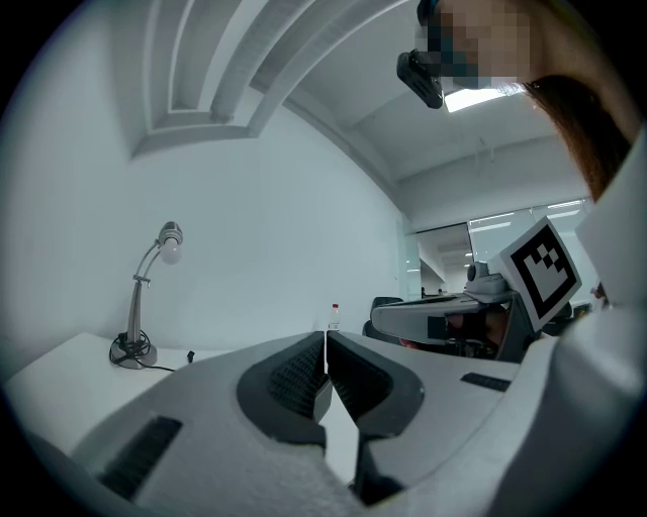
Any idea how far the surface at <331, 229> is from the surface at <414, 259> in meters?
1.832 metres
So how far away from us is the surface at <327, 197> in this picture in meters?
1.072 metres
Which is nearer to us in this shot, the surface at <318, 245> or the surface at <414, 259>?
the surface at <318, 245>
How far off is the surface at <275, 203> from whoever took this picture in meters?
0.781 metres
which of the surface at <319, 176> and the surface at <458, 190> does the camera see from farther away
the surface at <458, 190>
